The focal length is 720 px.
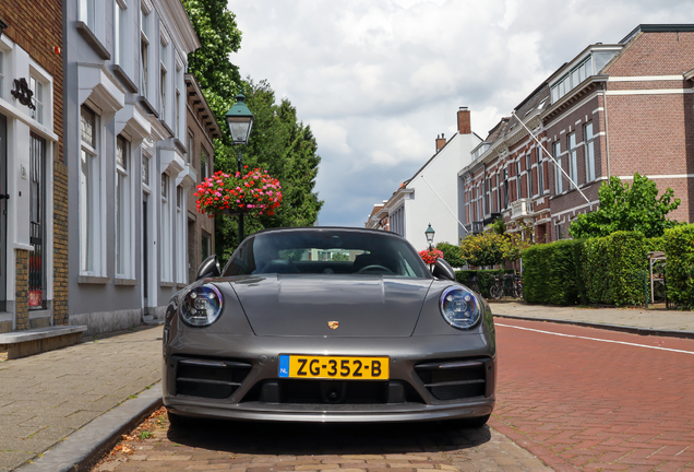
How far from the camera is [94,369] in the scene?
698cm

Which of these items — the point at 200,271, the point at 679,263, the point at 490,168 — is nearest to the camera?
the point at 200,271

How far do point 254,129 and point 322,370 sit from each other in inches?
1278

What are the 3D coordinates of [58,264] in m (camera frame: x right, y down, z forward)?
(-4.05, 0.41, 10.16)

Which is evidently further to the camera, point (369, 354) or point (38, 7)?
point (38, 7)

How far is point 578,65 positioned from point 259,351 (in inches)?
1215

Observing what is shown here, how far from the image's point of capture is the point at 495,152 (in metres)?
45.8

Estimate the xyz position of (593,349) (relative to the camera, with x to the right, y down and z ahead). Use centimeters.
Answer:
(357, 164, 1052)

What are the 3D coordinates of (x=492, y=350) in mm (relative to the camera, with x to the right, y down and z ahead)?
(846, 662, 4207)

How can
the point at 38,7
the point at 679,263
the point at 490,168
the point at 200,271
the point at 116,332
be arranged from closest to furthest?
the point at 200,271
the point at 38,7
the point at 116,332
the point at 679,263
the point at 490,168

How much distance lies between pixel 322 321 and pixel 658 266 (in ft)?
58.0

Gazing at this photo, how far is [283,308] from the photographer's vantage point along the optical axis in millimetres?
4148

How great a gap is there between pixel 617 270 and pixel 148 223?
12.7 meters

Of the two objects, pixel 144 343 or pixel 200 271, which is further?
pixel 144 343

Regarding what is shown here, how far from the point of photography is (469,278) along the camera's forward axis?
39.8m

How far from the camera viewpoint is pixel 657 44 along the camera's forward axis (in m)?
30.5

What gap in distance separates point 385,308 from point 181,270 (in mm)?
17960

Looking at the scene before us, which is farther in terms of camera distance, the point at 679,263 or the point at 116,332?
the point at 679,263

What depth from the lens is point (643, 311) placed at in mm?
18109

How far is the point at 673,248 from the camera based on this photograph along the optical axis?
684 inches

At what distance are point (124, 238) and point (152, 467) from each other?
10894mm

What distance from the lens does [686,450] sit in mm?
4141

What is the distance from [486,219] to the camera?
48.0 m
